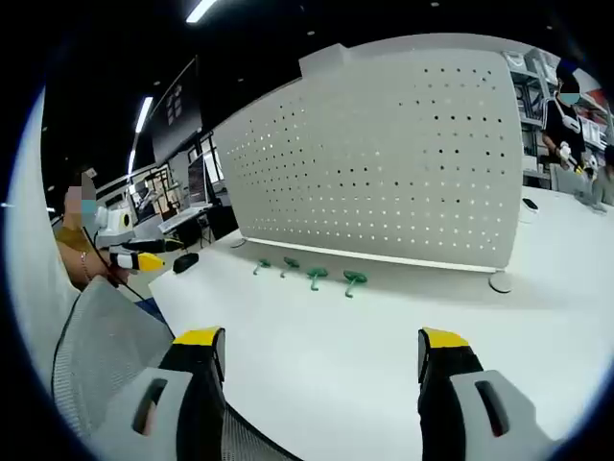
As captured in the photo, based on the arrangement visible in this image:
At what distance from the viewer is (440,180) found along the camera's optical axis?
0.263 metres

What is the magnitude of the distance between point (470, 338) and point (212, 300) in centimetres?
45.2

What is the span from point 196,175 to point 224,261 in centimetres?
63.0

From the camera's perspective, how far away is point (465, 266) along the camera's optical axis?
0.956ft

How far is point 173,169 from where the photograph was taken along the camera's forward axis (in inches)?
159.79

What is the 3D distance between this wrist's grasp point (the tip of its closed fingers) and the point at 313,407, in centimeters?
12.9

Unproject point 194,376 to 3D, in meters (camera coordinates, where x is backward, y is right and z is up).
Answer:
(-0.054, -0.049, -0.055)

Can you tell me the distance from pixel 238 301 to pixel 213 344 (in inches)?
11.84

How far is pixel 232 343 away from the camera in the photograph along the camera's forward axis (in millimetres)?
257

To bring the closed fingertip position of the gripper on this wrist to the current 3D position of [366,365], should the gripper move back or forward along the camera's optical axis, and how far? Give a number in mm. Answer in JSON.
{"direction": "forward", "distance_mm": 69}

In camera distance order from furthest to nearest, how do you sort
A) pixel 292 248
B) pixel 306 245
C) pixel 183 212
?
1. pixel 183 212
2. pixel 292 248
3. pixel 306 245

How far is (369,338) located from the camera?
0.761ft

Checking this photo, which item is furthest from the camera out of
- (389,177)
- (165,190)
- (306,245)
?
(165,190)

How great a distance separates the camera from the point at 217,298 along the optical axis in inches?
14.59

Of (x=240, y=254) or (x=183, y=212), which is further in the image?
(x=183, y=212)

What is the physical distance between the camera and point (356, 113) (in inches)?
11.29

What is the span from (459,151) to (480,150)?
0.036 metres

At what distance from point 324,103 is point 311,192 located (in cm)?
18.3

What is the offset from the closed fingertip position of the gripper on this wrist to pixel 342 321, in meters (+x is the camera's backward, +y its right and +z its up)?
(-0.143, 0.024, -0.066)

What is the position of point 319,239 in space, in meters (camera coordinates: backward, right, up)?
(-0.457, 0.004, -0.008)

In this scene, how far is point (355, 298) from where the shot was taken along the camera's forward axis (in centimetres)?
31.0

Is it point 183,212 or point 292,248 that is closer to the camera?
point 292,248

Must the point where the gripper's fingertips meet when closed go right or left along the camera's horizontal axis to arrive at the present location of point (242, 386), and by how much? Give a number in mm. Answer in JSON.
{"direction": "left", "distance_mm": 105}

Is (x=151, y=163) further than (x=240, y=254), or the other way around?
(x=151, y=163)

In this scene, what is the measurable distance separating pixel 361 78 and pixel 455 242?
31.5 cm

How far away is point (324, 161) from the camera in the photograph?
36.2cm

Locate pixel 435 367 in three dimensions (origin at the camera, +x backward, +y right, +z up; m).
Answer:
(-0.062, 0.050, -0.056)
